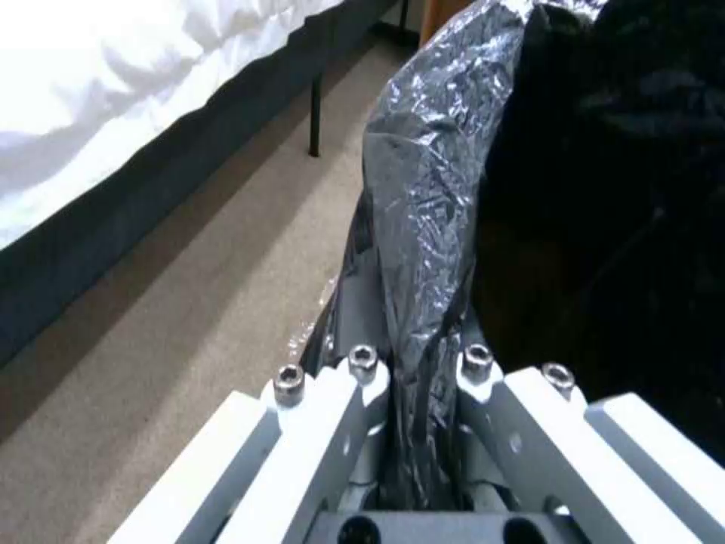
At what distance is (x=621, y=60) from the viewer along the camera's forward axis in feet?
0.525

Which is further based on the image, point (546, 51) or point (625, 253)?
point (625, 253)

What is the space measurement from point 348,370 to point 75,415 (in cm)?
59.6

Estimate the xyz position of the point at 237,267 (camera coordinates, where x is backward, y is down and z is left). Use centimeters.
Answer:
(-73.1, -0.6, 24.9)

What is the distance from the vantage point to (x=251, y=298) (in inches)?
27.11

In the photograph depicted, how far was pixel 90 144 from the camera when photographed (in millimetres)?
328

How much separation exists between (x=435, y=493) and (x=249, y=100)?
60.3 centimetres

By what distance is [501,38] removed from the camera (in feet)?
0.436

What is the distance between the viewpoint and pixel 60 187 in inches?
12.27

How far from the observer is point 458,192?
0.368 ft

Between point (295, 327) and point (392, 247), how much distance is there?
0.575 meters

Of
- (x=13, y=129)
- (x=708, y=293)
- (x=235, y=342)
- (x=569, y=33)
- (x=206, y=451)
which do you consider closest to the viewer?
(x=206, y=451)

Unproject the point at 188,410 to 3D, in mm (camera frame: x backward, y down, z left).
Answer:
(-551, 156, 262)

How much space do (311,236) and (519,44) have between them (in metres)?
0.708

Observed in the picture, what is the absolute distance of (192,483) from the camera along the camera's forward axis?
0.218 ft

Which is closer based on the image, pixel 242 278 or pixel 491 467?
pixel 491 467

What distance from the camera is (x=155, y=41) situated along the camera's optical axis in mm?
362

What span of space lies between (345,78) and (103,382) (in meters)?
1.122

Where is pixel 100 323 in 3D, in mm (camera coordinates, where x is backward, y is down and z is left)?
(-611, 64, 438)

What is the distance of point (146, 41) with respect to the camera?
1.153 feet

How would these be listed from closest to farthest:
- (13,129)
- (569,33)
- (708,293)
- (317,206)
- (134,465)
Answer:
(569,33) → (708,293) → (13,129) → (134,465) → (317,206)

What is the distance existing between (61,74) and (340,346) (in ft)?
1.037

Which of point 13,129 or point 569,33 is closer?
point 569,33
